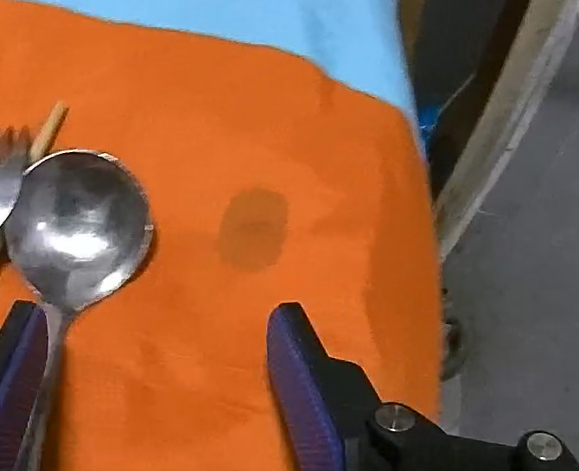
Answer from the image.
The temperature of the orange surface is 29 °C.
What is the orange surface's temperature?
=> The orange surface is at 29 °C.
What's the length of the vector from the point at (83, 230) to the dark stain at (253, 227), in inches?
=> 2.1 inches.
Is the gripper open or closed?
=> The gripper is open, with its fingers apart.
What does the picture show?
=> A robot gripper's dark fingers are over an orange surface with shiny metal utensils on the left.
Is the point at (226, 11) or the point at (101, 357) the nearer one?
=> The point at (101, 357).
The point at (83, 230) vs the dark stain at (253, 227): is the first one farther from the camera? Return a boolean.
=> False
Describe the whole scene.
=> An orange covering with a light blue edge fills most of the view, with metal utensils at its left and a dark round mark near the middle. Dark gripper fingers reach in from the bottom, and a grey floor is visible on the right.
